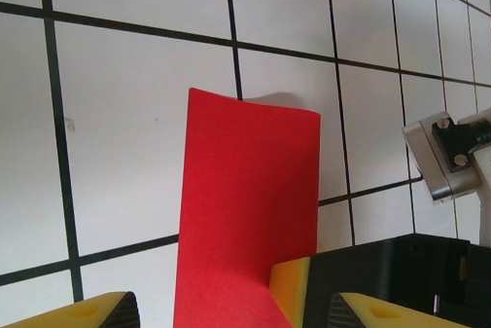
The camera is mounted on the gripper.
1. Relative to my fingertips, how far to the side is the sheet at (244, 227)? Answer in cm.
Right: 0.7cm
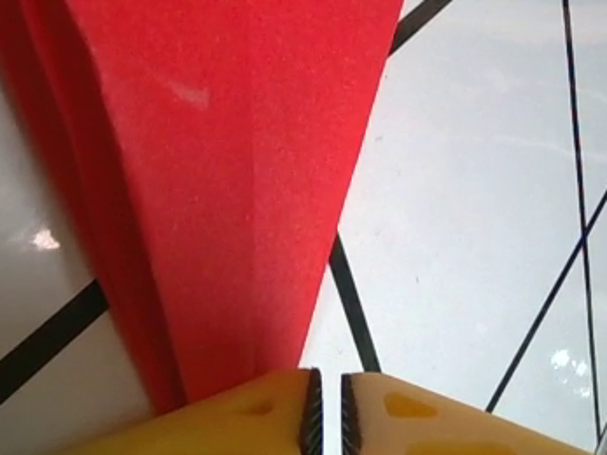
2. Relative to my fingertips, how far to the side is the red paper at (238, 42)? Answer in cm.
Left: 1.1cm
